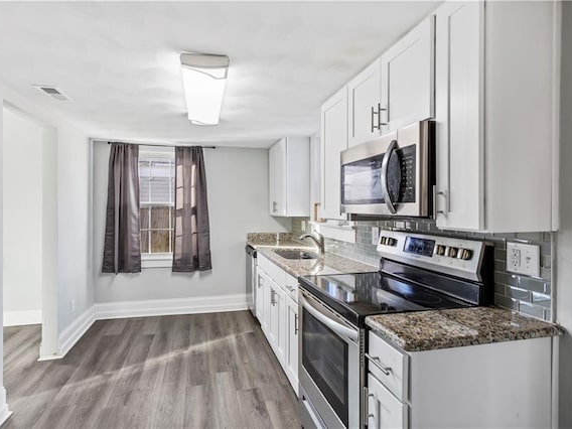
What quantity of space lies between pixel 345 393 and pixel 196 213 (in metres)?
3.31

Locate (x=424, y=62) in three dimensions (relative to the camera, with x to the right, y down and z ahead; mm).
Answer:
(569, -624, 1400)

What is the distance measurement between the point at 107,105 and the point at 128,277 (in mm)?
2381

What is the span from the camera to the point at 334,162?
2309mm

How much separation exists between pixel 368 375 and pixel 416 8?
4.92ft

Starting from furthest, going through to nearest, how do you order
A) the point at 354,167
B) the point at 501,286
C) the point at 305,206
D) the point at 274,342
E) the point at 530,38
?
the point at 305,206 → the point at 274,342 → the point at 354,167 → the point at 501,286 → the point at 530,38

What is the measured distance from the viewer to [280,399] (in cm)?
240

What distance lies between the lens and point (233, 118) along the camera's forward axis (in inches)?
119

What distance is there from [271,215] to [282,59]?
293cm

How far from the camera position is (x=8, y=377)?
2.68 m

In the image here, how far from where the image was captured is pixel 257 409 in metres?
2.29

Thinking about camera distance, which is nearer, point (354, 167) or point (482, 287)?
point (482, 287)

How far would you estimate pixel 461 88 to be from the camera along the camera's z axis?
1.23 m

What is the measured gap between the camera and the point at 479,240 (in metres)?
1.54

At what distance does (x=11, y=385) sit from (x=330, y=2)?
340 cm

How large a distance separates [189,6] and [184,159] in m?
3.11

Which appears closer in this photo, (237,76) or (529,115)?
(529,115)

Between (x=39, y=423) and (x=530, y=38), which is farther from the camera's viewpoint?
(x=39, y=423)

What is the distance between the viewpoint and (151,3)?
4.35 ft

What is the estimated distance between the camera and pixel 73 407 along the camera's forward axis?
89.8 inches

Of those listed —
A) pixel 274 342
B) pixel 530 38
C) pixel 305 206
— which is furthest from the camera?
pixel 305 206

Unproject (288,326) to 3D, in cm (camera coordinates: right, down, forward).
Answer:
(2, 84, 251)

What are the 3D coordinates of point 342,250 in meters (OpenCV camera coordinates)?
(0.51, 0.32, 3.04)
